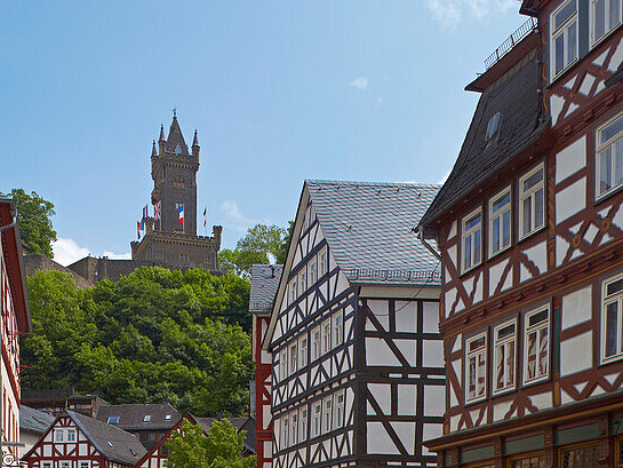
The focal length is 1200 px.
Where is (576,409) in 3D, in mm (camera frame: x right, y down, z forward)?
(4606, 3054, 21388)

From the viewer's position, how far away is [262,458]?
168 feet

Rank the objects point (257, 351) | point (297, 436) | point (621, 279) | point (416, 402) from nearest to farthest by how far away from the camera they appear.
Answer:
1. point (621, 279)
2. point (416, 402)
3. point (297, 436)
4. point (257, 351)

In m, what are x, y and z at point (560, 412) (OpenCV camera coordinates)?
(4.46, 3.21, 22.03)

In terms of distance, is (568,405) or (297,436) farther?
(297,436)

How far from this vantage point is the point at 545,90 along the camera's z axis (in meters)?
24.0

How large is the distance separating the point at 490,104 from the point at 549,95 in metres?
4.47

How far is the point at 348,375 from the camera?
36904 millimetres

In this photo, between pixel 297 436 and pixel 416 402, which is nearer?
pixel 416 402

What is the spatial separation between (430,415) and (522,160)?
14.0 meters

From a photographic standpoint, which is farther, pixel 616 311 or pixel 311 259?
pixel 311 259

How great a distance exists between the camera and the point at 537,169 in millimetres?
24132

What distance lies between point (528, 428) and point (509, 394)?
152cm

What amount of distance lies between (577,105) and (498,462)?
753 cm

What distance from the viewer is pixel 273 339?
4873 cm

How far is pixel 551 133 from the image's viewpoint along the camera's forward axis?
23303 mm

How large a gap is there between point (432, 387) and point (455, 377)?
8.48 metres

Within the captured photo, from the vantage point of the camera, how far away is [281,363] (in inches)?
1843

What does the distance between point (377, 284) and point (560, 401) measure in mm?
14157

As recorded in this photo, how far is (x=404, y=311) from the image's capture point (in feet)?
121

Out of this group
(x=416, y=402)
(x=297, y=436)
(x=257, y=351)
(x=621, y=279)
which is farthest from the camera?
(x=257, y=351)

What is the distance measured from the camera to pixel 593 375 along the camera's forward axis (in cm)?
2139

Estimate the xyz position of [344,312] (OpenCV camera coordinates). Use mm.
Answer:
(1019, 2454, 37582)
